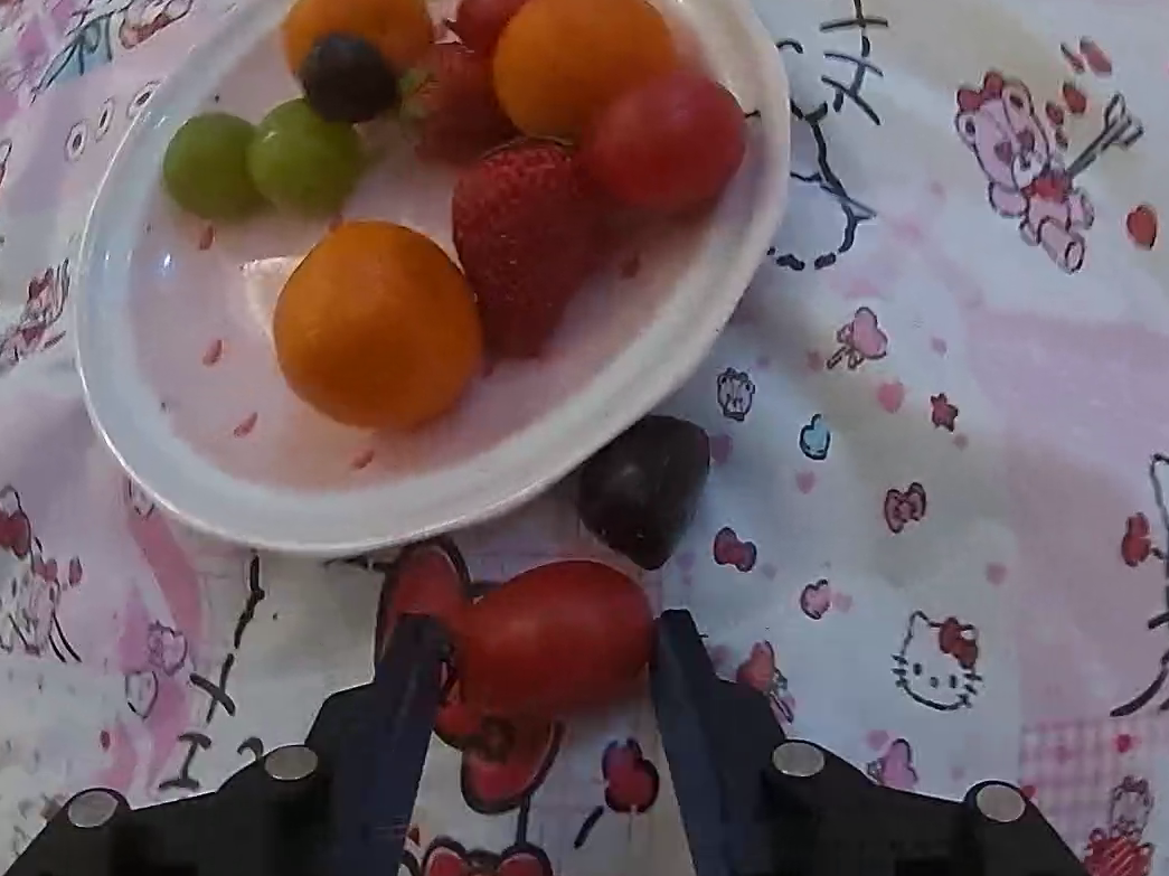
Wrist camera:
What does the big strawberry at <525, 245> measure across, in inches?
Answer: approximately 1.2 inches
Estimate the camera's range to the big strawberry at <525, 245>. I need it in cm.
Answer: approximately 13.5 centimetres
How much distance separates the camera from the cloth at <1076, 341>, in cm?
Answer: approximately 10.9 centimetres
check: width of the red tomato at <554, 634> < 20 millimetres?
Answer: no
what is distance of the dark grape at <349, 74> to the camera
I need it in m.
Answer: approximately 0.146 metres
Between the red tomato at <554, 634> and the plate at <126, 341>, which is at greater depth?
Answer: the plate
